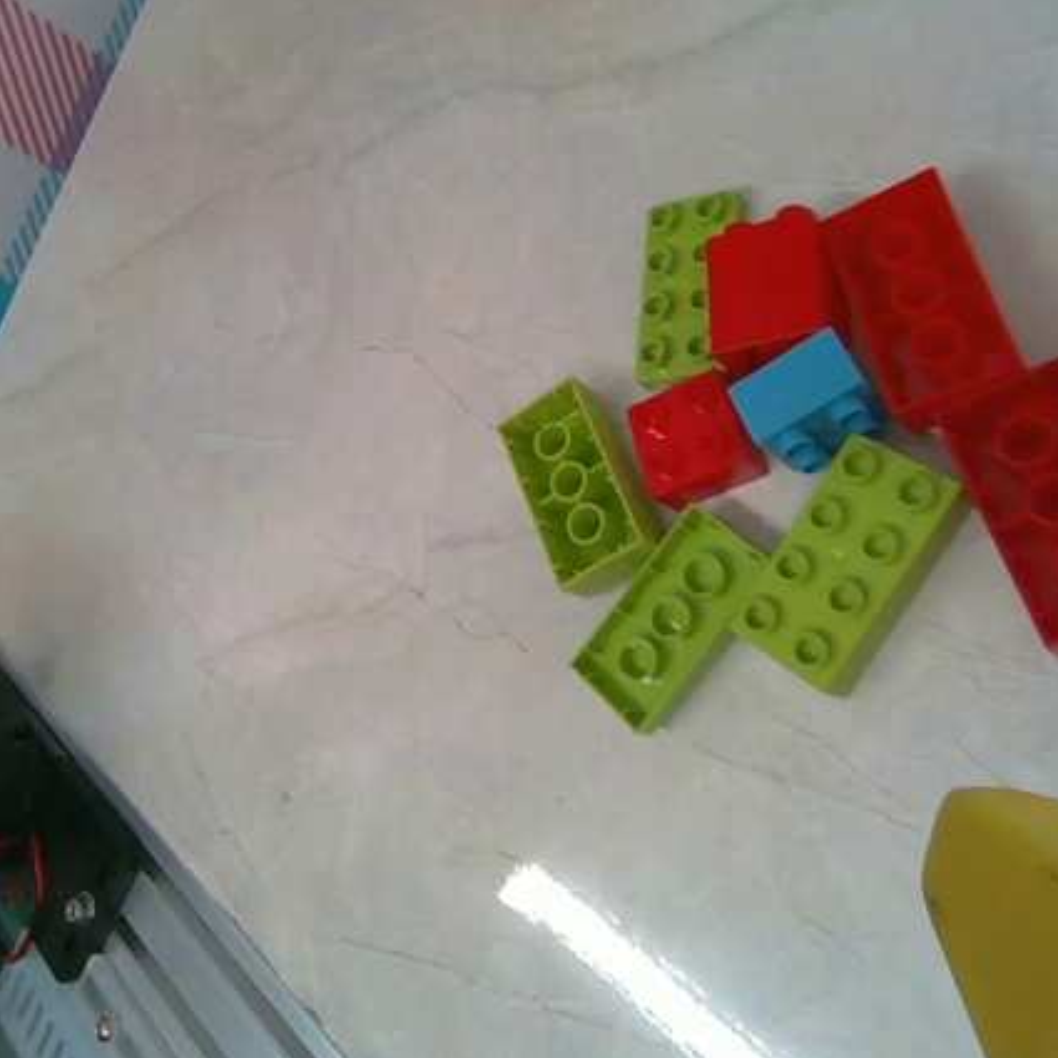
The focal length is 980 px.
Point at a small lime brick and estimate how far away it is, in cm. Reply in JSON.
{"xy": [884, 511], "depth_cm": 25.2}
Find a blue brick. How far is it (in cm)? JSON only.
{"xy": [812, 399], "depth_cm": 25.9}
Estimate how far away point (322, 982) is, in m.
0.349
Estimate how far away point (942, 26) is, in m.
0.296
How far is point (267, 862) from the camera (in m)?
0.380
